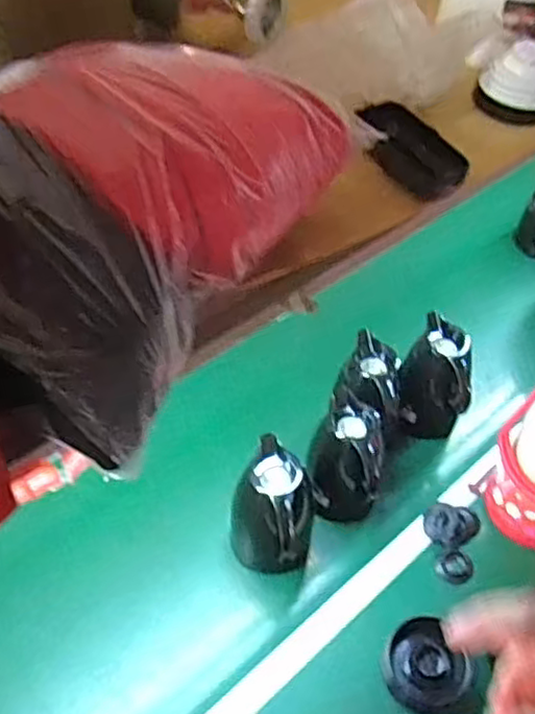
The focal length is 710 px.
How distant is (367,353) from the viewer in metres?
1.179

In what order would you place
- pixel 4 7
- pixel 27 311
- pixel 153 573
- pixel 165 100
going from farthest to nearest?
pixel 153 573 > pixel 4 7 > pixel 165 100 > pixel 27 311

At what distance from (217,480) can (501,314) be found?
0.727m

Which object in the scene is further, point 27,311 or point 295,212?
point 295,212

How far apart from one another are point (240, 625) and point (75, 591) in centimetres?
25.1

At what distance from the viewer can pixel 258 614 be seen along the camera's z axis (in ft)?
3.524

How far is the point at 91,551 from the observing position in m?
1.082

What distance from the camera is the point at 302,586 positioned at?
111.0cm

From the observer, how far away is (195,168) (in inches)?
15.28

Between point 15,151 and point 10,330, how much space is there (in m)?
0.089

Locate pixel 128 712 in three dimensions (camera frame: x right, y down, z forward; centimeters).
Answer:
(-19.4, 49.9, 97.8)

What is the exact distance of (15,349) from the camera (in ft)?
1.069

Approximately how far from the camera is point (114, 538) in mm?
1100

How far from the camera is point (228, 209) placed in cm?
40.0

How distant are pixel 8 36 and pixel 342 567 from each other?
2.857 ft

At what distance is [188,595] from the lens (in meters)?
1.074

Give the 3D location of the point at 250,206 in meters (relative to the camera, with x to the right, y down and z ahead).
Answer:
(-0.009, -0.086, 0.413)

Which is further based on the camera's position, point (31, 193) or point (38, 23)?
point (38, 23)

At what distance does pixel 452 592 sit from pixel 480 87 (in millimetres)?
762

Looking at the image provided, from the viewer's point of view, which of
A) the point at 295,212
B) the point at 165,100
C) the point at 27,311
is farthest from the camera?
the point at 295,212

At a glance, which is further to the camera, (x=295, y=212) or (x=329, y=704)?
(x=329, y=704)

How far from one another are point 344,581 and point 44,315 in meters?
0.911

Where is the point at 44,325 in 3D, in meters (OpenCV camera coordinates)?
(-0.101, -0.014, 0.329)
